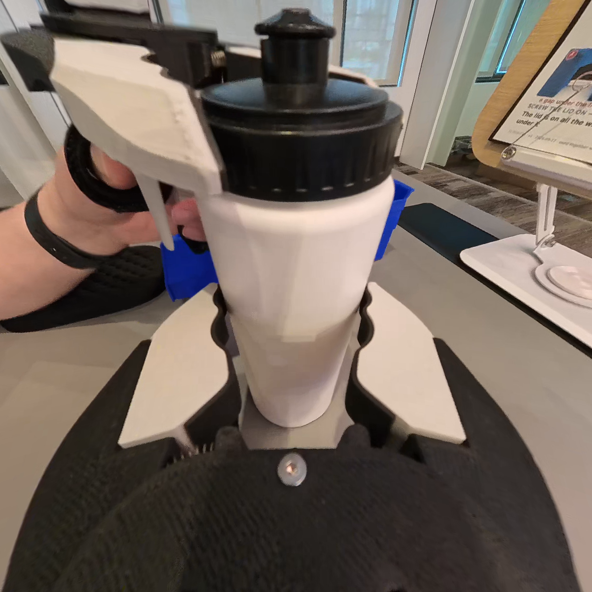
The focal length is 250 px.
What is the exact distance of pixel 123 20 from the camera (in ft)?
0.363

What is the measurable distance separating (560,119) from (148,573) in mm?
398

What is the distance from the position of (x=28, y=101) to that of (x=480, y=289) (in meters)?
2.610

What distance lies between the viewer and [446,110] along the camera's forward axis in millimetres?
2797

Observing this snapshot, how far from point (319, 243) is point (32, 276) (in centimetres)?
26.2

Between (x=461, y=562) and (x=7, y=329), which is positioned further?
(x=7, y=329)

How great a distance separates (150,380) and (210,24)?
2.948m

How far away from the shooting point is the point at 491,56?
291.7 centimetres

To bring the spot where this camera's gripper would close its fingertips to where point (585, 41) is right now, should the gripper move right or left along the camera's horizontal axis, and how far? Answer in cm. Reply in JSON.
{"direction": "right", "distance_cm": 26.3}

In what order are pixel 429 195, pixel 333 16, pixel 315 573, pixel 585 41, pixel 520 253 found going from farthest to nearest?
1. pixel 333 16
2. pixel 429 195
3. pixel 520 253
4. pixel 585 41
5. pixel 315 573

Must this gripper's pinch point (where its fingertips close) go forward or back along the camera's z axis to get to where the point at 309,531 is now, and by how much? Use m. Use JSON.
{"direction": "back", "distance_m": 0.103}

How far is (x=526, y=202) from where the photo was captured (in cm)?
223.4

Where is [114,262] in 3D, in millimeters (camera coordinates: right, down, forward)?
(-248, -46, 340)

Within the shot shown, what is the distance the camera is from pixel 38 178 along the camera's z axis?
192.7 centimetres

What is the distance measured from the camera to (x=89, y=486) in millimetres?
51

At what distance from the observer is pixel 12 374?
242 millimetres

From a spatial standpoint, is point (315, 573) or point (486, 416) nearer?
point (315, 573)

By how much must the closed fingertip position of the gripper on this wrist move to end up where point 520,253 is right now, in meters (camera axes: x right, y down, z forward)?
(0.330, -0.056, 0.218)

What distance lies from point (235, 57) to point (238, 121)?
0.084 m

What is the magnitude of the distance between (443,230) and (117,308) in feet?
1.634

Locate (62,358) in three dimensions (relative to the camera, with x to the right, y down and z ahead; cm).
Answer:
(-23.9, 6.4, 25.3)

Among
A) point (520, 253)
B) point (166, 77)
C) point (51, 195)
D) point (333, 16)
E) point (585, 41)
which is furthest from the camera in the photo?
point (333, 16)

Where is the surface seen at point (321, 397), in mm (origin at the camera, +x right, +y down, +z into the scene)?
(16, 66, 161)

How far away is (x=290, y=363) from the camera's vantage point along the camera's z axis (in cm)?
12.0

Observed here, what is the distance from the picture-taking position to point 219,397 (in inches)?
2.71

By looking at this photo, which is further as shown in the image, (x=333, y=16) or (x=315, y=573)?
(x=333, y=16)

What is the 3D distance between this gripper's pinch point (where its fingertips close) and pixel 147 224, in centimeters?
10.6
